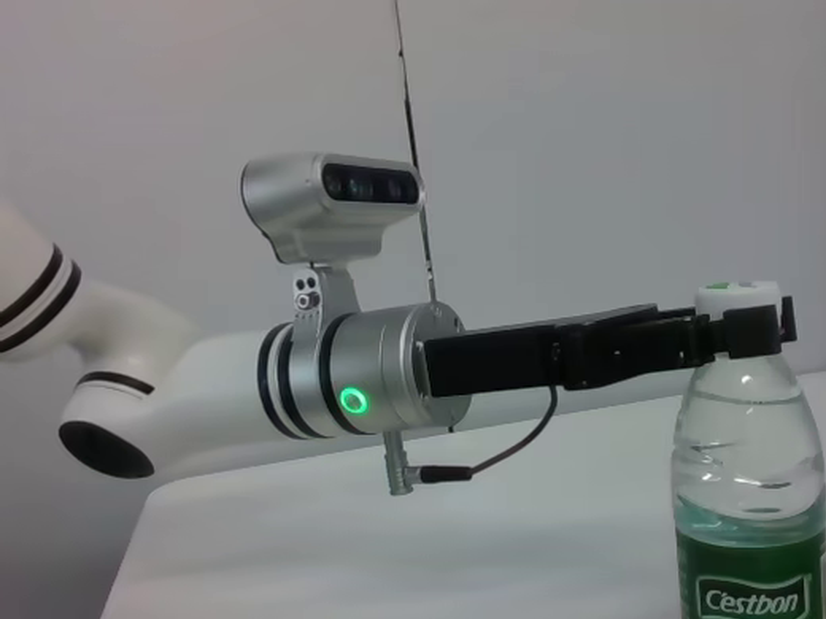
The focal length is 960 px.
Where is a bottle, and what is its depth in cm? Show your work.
Position in the image: (747, 464)
Opposite edges: (679, 551), (825, 543)
Size in pixels = √((825 - 679)² + (551 - 543)²) = 146 px
True size ≈ 5.6 cm
Depth = focal length × true size / size in pixels = 960 × 5.6 / 146 = 36.8 cm
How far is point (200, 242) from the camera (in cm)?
71.0
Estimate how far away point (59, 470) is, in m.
0.73
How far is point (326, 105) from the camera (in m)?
0.71
